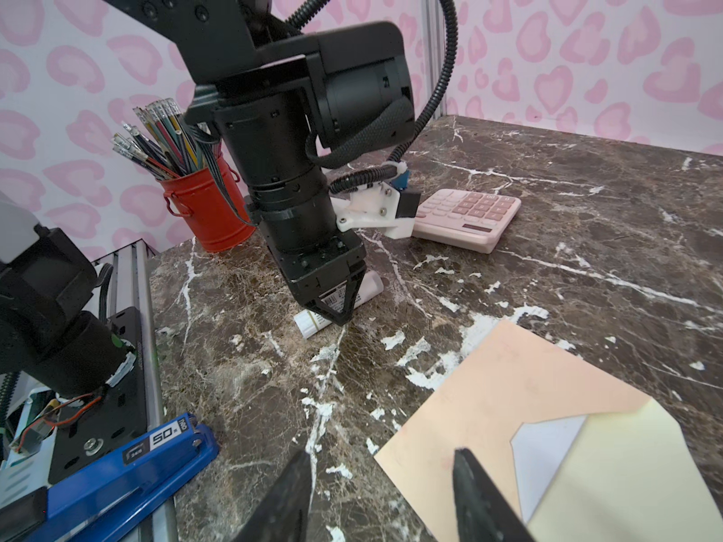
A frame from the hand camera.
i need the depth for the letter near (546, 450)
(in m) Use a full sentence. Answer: The camera is separated from the letter near (546, 450) by 0.191 m.
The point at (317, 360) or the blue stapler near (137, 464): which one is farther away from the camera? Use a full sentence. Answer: Between the point at (317, 360) and the blue stapler near (137, 464), the more distant from the lens is the point at (317, 360).
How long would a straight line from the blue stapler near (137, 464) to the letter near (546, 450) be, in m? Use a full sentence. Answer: The letter near (546, 450) lies at a distance from the blue stapler near (137, 464) of about 0.273 m.
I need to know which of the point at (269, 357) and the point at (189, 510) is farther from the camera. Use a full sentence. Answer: Of the point at (269, 357) and the point at (189, 510), the one with the larger depth is the point at (269, 357).
